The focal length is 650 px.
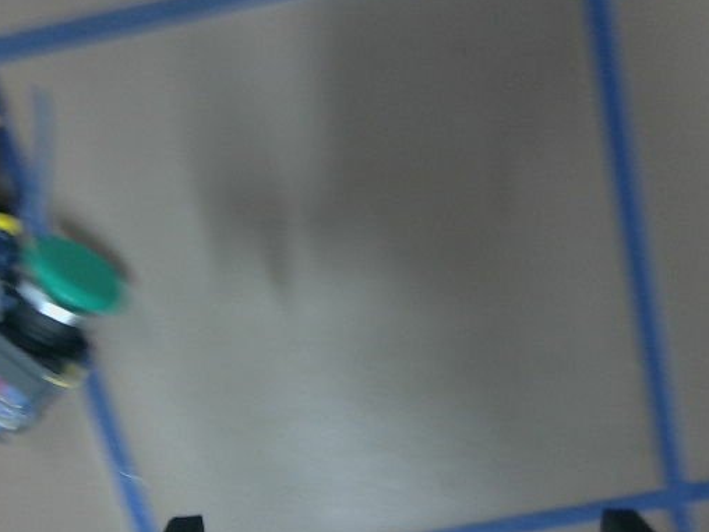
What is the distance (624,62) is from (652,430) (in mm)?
157

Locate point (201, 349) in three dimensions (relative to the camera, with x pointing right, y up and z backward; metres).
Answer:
(-0.066, -0.036, -0.278)

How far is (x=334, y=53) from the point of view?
25.6 cm

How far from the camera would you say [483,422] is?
0.284 m

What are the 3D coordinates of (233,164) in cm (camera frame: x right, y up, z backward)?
(-4.9, 4.1, -26.4)

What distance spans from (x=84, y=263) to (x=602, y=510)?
10.11 inches

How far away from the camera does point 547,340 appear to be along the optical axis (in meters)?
0.277

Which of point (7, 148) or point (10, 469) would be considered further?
point (10, 469)

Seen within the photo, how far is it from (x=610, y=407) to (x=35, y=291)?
0.252 metres

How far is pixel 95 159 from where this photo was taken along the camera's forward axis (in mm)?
263

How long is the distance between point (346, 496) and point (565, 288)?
0.439 ft

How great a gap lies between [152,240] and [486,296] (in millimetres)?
142

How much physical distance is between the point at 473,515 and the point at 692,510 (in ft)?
0.327

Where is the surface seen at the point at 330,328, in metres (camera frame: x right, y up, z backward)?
(-0.010, -0.027, -0.276)

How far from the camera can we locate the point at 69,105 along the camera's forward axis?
10.24 inches

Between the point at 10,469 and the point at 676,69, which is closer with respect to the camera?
the point at 676,69

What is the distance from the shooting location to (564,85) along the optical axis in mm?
259

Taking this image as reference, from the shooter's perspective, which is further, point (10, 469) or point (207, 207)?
point (10, 469)

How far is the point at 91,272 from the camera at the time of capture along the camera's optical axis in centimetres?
27.3

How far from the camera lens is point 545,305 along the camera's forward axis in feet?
0.900

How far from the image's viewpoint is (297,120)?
0.261 metres
